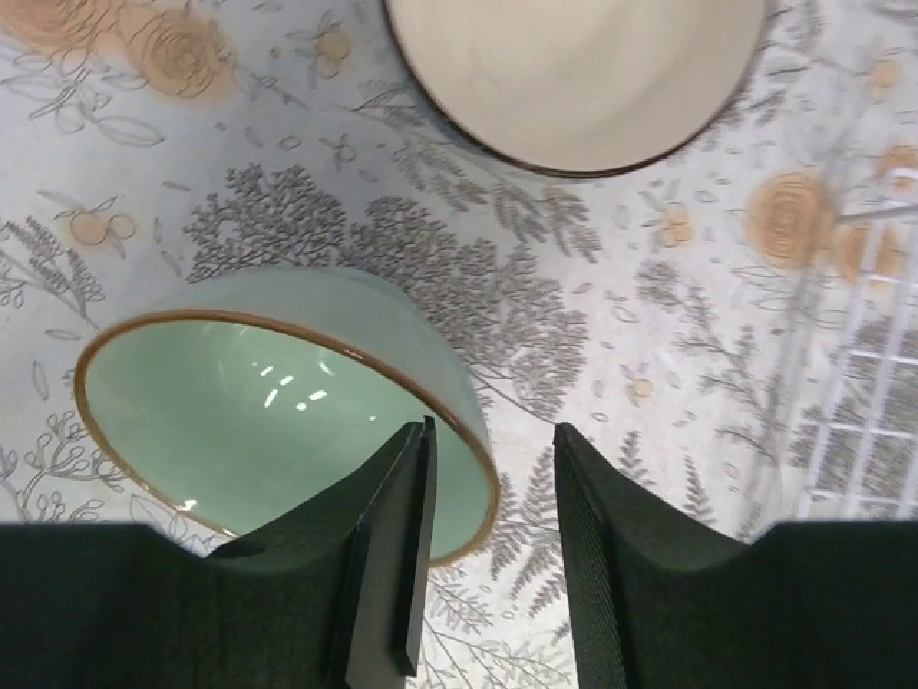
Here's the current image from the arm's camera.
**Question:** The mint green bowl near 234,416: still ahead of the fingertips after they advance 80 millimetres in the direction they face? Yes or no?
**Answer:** no

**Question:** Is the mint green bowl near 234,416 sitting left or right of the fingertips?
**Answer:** The mint green bowl near 234,416? left.

